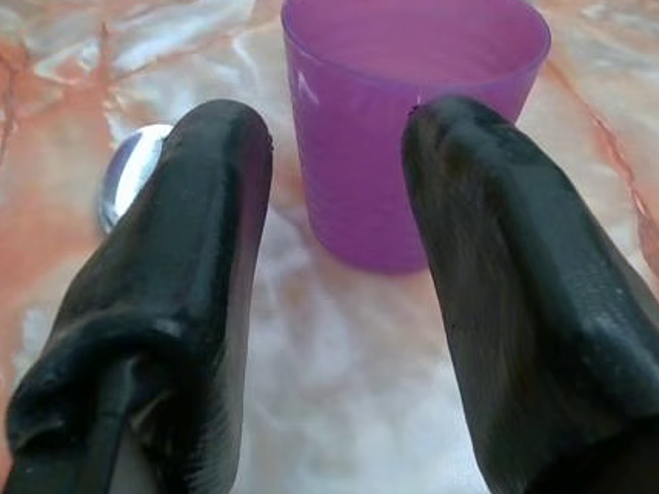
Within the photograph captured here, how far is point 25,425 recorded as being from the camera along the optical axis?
0.068 metres

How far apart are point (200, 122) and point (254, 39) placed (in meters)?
0.256

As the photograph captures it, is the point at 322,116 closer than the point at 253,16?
Yes

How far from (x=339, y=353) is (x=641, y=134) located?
18.9cm

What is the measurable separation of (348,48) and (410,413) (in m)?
0.110

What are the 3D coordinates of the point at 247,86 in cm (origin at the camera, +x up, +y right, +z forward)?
(7.7, -4.0, 29.1)

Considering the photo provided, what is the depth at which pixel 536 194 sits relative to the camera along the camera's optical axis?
0.068 metres

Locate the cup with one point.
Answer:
(410,105)

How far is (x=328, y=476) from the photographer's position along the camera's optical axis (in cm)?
16.3

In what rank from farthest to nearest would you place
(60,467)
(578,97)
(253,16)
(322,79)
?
1. (253,16)
2. (578,97)
3. (322,79)
4. (60,467)

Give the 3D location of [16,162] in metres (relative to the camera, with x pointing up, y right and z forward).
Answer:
(0.034, -0.126, 0.244)

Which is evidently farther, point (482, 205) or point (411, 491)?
point (411, 491)

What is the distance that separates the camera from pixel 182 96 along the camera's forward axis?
0.929 ft

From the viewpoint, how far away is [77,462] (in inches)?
2.63

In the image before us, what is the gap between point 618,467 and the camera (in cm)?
7.2

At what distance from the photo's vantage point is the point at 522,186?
69mm

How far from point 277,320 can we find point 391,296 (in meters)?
0.039

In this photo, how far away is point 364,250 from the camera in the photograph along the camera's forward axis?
202 millimetres
